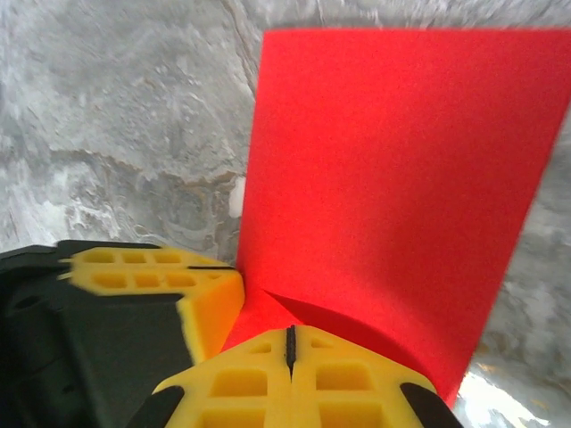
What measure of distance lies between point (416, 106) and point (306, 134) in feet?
0.125

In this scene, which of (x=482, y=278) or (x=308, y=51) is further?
(x=308, y=51)

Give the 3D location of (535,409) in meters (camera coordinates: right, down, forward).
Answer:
(0.062, 0.048, 0.085)

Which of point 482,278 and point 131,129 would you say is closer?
point 482,278

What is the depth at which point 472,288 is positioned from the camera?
3.61 inches

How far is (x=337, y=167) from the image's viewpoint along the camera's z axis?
0.374 feet

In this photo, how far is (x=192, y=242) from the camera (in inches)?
6.87

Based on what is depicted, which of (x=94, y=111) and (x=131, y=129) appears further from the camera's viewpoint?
(x=94, y=111)

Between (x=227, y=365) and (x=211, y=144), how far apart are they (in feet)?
0.356

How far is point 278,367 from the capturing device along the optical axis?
7.0 cm

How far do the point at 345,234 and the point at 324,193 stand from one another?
0.051 feet

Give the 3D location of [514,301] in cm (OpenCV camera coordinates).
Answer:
(5.7, 2.2, 8.6)

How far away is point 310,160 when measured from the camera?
12.0cm

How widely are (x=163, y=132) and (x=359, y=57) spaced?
11.6cm

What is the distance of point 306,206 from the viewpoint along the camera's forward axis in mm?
124

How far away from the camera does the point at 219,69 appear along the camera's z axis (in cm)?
14.8

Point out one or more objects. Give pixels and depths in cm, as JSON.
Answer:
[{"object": "paper", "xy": [392, 160], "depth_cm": 10.2}]

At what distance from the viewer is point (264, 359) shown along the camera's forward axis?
73 mm
